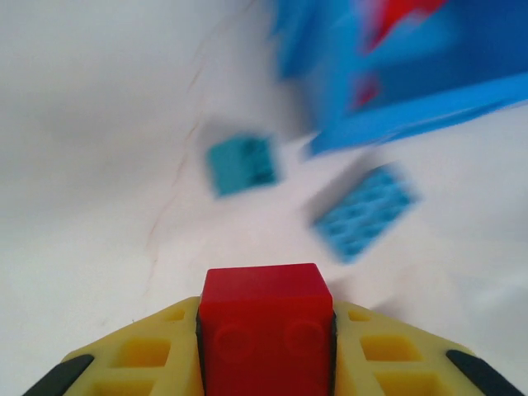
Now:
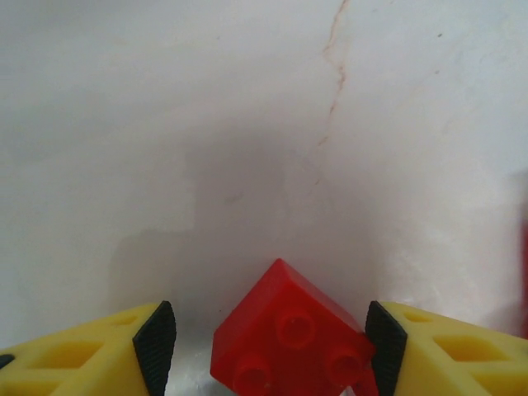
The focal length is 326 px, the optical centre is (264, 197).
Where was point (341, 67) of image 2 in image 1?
[155, 257]
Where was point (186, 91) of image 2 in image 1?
[82, 275]
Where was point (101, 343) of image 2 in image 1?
on the gripper
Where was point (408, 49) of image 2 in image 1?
[187, 245]
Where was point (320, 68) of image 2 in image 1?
[145, 259]
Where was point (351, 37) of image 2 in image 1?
[159, 243]
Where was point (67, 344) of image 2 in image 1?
on the gripper
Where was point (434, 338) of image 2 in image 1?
on the gripper
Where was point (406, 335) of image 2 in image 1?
on the gripper
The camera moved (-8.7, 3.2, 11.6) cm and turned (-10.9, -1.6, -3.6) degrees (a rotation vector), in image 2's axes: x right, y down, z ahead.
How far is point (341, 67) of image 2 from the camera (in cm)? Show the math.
Match in image 1: (155, 257)
Lens distortion: small
With the camera's turn undone = (155, 257) rotated by (10.9, 1.6, 3.6) degrees = (165, 188)
Parallax in x = 165 - 341 = -176 px
Pixels from centre = 165 - 264 = -99 px
Depth = (focal length * move right - pixels from centre * move ahead) / parallax = (326 * (-8.7) - (-99) * 11.6) / (-176) = (-2836.2 - (-1148.4)) / (-176) = -1687.8 / (-176) = 9.6 cm
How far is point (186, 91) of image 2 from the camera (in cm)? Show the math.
Match in image 1: (82, 275)
Lens distortion: small
With the camera's turn undone = (82, 275) rotated by (10.9, 1.6, 3.6) degrees = (95, 200)
Parallax in y = 200 - 91 = 109 px
Pixels from centre = 200 - 197 = 3 px
Depth = (focal length * move down - pixels from centre * move ahead) / parallax = (326 * 3.2 - 3 * 11.6) / 109 = (1043.2 - 34.8) / 109 = 1008.4 / 109 = 9.3 cm
